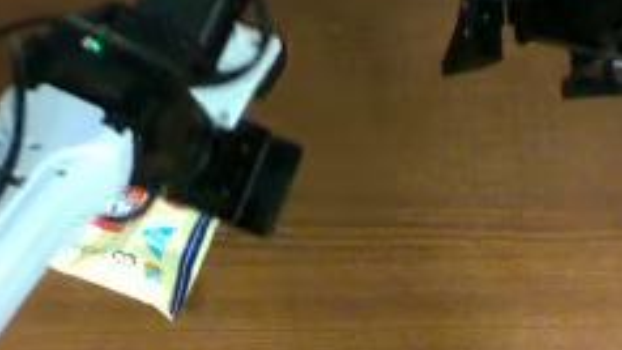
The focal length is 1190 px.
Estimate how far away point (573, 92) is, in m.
0.838
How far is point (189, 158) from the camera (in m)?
0.692
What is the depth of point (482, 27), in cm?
74.5
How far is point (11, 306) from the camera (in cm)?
52.7
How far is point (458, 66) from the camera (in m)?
0.789
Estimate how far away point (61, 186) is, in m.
0.529
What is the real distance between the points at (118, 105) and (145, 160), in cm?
5.3
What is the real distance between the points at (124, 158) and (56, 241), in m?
0.052
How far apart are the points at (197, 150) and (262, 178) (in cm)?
7.4
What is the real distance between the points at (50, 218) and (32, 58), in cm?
8.8
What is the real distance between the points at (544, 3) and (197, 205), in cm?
24.8
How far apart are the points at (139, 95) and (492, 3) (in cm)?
28.6
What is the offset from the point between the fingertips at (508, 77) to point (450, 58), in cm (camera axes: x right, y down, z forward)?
-4.5, -1.0, -2.8
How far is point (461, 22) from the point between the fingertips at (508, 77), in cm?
6.9
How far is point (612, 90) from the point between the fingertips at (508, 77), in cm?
7.2
